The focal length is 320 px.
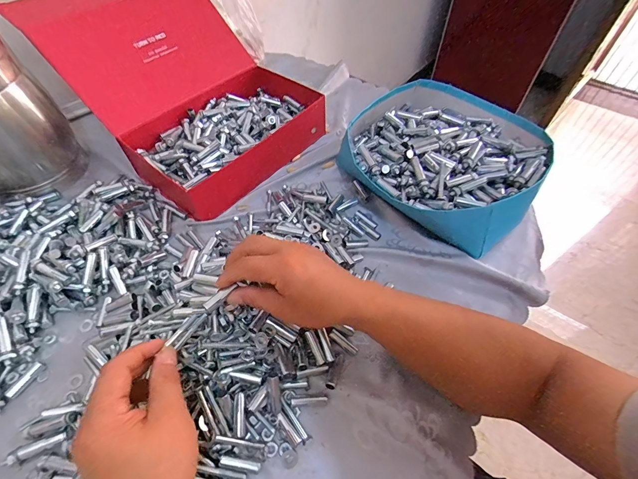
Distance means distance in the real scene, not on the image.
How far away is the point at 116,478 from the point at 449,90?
2.158 feet

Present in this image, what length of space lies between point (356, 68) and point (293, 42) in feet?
1.916

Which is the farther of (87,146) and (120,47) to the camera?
(87,146)

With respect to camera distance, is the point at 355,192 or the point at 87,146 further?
the point at 87,146

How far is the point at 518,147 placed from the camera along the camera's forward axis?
0.504 meters

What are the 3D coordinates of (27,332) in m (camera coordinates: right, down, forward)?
(-0.343, 0.110, 0.379)

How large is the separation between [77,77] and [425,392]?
0.639m

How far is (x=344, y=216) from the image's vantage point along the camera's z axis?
490 mm

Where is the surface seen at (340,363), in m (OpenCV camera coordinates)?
(0.026, 0.143, 0.371)

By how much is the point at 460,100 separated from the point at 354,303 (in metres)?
0.455

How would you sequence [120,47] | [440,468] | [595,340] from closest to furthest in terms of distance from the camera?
[440,468]
[120,47]
[595,340]

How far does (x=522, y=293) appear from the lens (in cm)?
41.9

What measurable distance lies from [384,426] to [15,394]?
1.324ft

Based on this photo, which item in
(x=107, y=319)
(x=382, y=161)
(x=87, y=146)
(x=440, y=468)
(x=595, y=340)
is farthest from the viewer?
(x=595, y=340)

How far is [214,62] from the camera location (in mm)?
588

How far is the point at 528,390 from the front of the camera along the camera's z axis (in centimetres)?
31.1

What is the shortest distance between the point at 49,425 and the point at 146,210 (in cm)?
29.1

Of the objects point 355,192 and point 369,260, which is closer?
point 369,260

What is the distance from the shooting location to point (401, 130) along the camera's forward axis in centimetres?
51.2

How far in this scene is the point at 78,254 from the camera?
417 mm

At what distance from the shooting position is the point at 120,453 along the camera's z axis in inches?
8.37

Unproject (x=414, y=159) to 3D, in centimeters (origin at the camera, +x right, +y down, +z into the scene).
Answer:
(13.4, -11.1, 44.8)

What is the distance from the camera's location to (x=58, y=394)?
0.355 m
